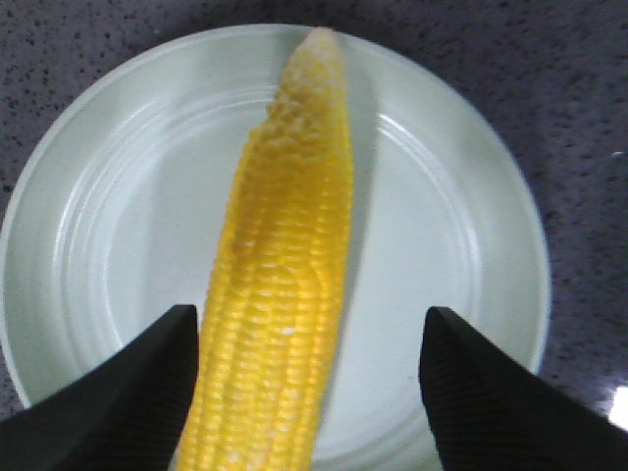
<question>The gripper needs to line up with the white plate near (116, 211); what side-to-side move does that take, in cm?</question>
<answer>7.3 centimetres to the left or so.</answer>
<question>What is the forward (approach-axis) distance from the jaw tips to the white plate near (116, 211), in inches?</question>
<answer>The white plate near (116, 211) is 2.8 inches ahead.</answer>
